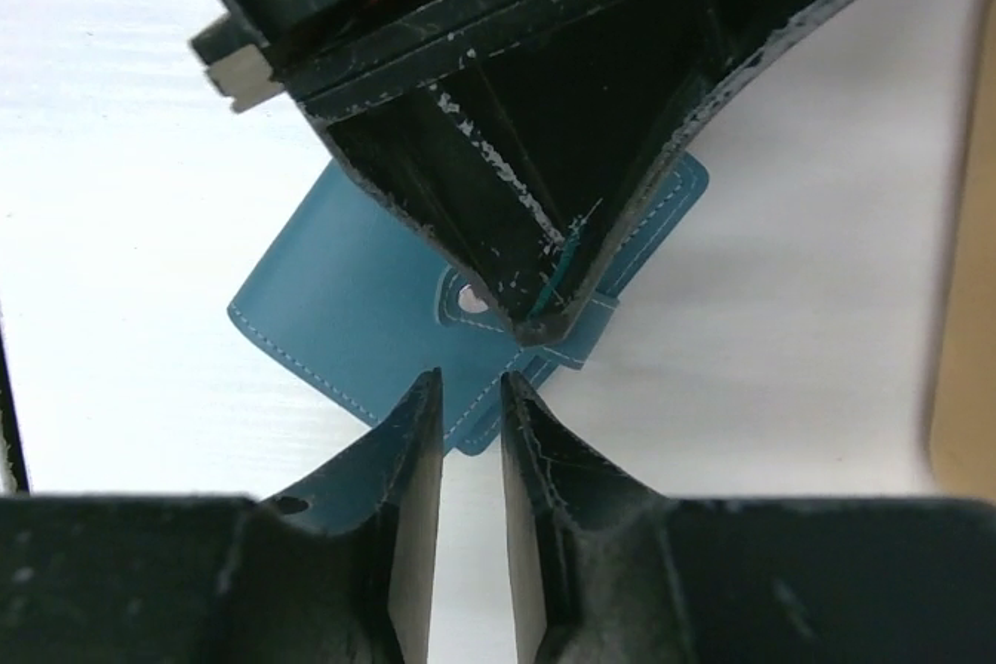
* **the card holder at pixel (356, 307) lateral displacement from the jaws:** 3.0 cm to the left
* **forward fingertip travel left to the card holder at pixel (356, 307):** 2.4 cm
